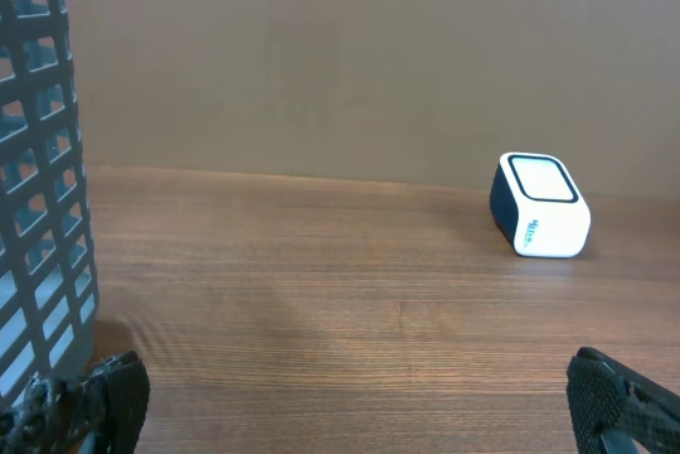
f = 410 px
(1) If I'm looking through this camera, how far away is the small white box @ (539, 208) (metres)? Roughly is fine. Answer in JSON.
Solution: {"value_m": 0.46}
(2) Measure the width of the small white box @ (539, 208) from the image. I need it in metres. Roughly is fine. Answer in JSON.
Solution: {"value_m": 0.11}
